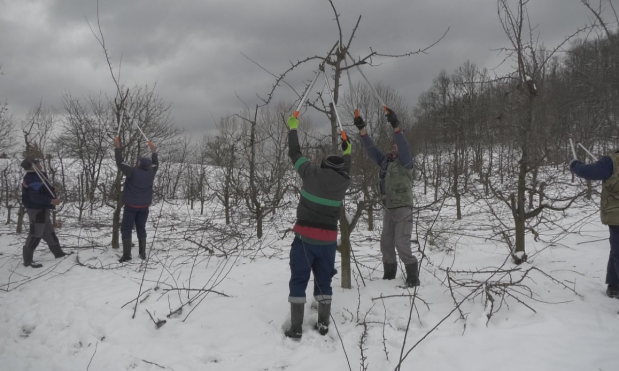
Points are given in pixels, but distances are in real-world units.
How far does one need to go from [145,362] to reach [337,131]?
111 inches

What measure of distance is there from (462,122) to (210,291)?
1189 centimetres

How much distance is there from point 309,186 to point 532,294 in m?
2.64

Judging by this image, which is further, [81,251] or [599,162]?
[81,251]

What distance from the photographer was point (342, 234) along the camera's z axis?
11.9 ft

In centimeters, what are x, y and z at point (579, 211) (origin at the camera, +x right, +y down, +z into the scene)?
(824, 81, 977)

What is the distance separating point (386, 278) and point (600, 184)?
9.86ft

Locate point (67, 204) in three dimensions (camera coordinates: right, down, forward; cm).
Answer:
(-1129, 87, 1495)

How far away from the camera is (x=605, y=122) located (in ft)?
36.0

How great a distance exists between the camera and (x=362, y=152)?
626 centimetres

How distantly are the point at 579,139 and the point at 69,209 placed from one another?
771 inches

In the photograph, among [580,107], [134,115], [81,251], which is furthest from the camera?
[580,107]

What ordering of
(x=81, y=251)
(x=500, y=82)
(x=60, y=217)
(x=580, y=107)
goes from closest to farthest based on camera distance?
(x=500, y=82)
(x=81, y=251)
(x=60, y=217)
(x=580, y=107)

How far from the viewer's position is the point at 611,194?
3.29 meters

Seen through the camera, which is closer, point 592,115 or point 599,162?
point 599,162

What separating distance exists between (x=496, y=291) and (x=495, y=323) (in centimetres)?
45

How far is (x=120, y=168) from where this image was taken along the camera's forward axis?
5441 millimetres

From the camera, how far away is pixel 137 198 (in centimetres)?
539

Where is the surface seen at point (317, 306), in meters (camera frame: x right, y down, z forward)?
(0.08, 1.21, 3.20)

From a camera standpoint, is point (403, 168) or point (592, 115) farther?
point (592, 115)

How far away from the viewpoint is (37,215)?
5.23 metres

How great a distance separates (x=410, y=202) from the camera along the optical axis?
12.2 feet

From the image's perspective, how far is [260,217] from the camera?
712 cm
